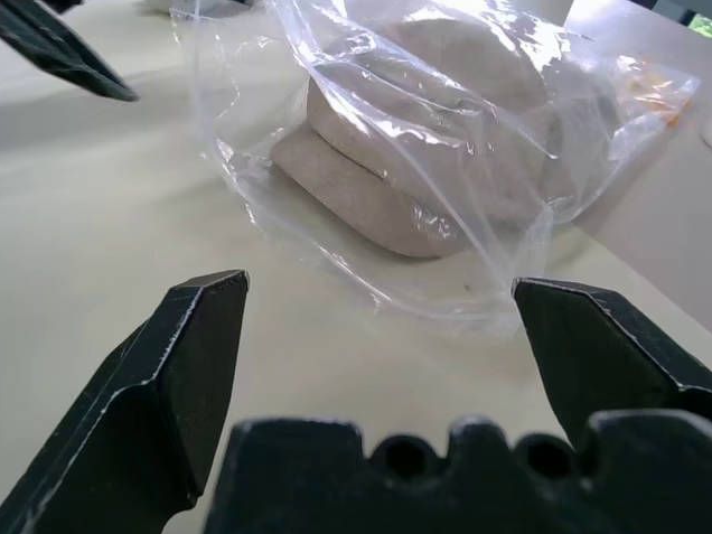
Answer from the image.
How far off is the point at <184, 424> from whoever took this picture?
about 6.2cm

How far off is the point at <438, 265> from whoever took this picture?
about 19.0cm

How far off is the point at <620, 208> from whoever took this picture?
about 22.9cm

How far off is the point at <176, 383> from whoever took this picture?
about 6.1cm

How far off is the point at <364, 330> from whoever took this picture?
about 16.5cm

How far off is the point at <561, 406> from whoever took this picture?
about 8.5cm

